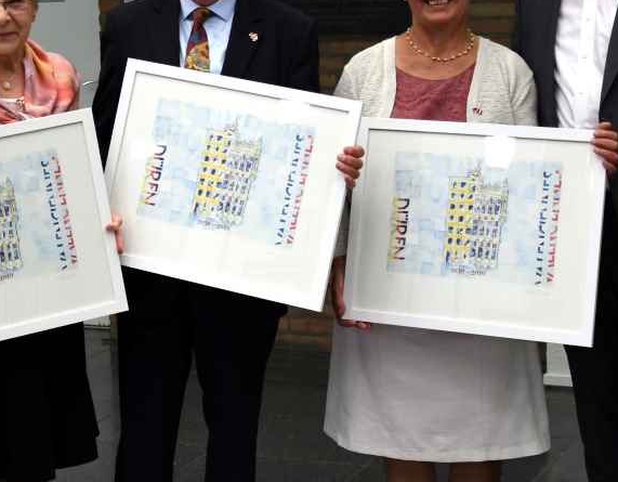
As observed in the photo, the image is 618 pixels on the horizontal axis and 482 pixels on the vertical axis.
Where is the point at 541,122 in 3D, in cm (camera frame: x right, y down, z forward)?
(68, -34, 414)

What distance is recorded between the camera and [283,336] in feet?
26.1

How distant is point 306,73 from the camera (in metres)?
4.11

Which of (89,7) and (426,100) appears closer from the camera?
(426,100)

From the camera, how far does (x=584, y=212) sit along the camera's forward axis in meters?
3.91

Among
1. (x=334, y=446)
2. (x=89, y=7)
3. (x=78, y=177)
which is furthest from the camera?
(x=89, y=7)

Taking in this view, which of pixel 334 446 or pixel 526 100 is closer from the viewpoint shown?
pixel 526 100

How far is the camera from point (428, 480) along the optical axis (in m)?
4.24

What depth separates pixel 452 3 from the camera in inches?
156

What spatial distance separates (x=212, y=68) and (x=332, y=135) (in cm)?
47

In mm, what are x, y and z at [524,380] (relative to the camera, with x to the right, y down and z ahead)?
(623, 404, 4157)

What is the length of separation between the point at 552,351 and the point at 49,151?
3.76 meters

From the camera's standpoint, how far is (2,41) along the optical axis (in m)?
3.80

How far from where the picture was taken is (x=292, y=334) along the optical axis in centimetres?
790

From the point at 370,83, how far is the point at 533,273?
71 centimetres

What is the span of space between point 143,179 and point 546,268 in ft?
3.75

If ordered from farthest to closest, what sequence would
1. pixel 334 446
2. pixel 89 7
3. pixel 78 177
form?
pixel 89 7
pixel 334 446
pixel 78 177

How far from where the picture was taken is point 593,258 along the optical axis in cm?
390

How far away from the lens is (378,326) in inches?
163

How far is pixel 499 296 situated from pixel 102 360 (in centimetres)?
416

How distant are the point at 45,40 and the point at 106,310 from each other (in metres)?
4.85

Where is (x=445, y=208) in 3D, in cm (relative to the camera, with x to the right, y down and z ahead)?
(38, -9, 396)
